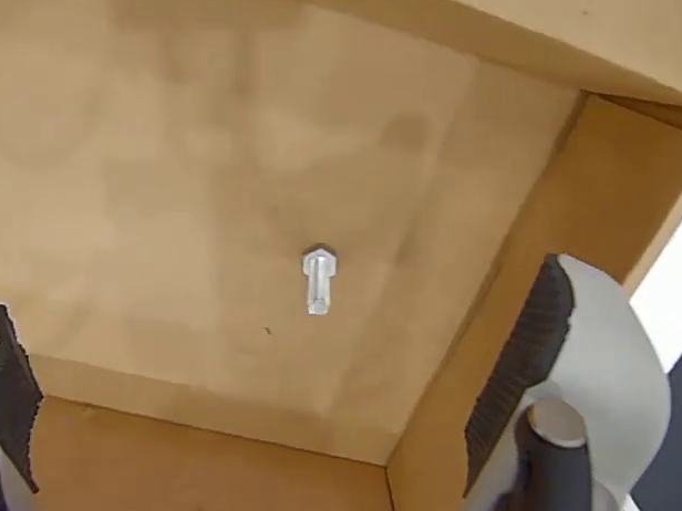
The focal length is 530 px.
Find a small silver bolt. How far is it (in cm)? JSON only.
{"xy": [318, 283], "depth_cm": 21.3}
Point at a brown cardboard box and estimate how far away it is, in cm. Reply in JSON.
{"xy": [49, 137], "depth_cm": 20.1}
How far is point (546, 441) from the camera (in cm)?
7.8
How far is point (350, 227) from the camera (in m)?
0.215
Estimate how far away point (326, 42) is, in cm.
18.1
